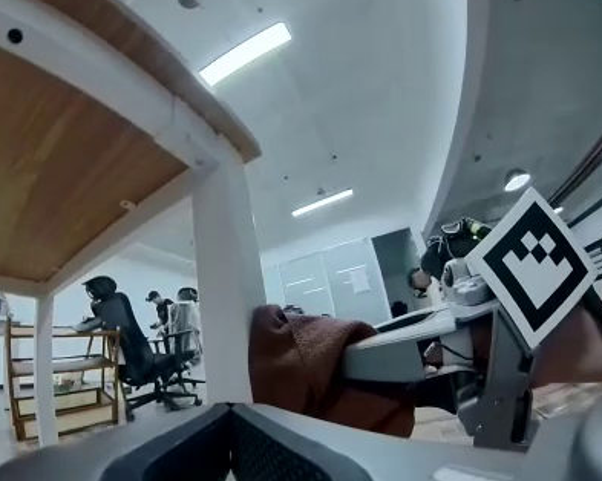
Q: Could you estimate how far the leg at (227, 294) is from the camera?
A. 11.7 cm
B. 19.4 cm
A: B. 19.4 cm
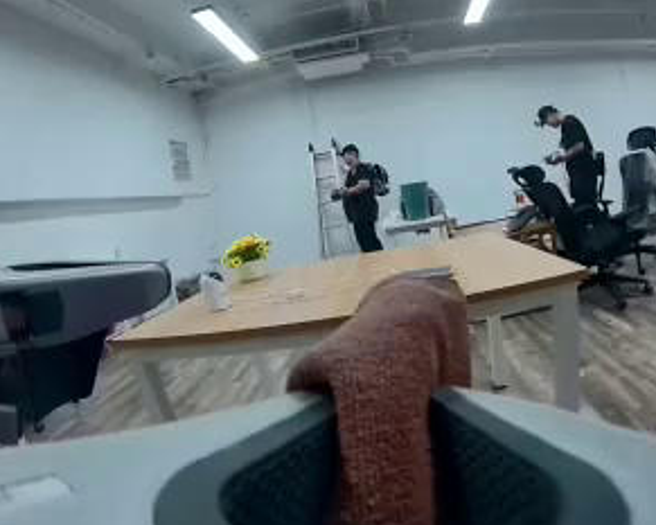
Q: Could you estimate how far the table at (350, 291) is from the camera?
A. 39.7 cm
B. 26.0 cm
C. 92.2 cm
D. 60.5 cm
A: C. 92.2 cm
